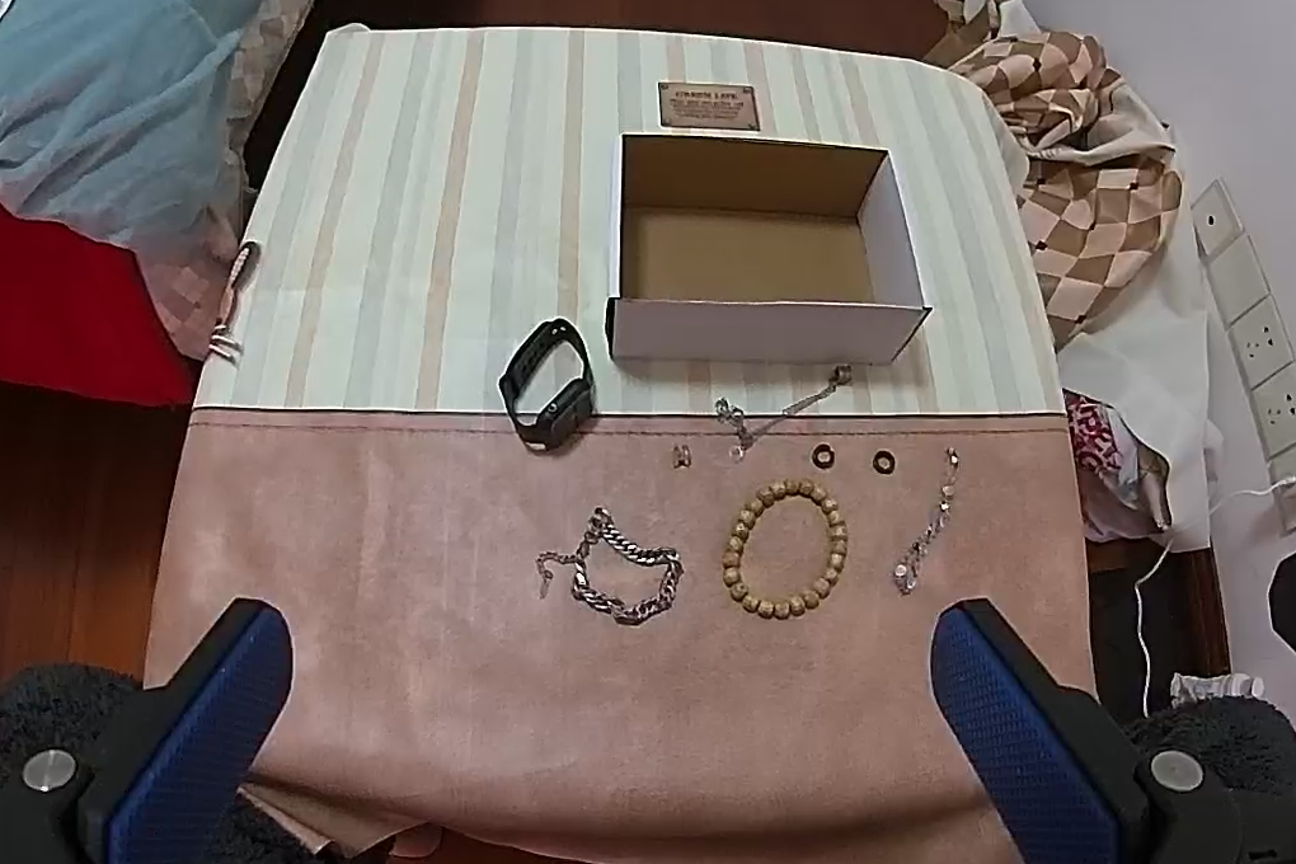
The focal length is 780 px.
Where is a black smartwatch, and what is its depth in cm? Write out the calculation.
Pixel: (569, 412)
Opposite edges: (516, 350), (586, 421)
Apparent size = sqrt((586 - 516)^2 + (421 - 350)^2) = 100 px
Real size ≈ 6.1 cm
Distance = focal length * real size / apparent size = 780 * 6.1 / 100 = 47.6 cm
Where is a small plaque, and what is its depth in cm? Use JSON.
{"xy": [681, 102], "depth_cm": 57.4}
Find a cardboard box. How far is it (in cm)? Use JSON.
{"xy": [752, 252], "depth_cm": 51.2}
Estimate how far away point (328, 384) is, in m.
0.466
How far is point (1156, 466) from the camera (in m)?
0.715
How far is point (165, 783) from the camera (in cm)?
6.9
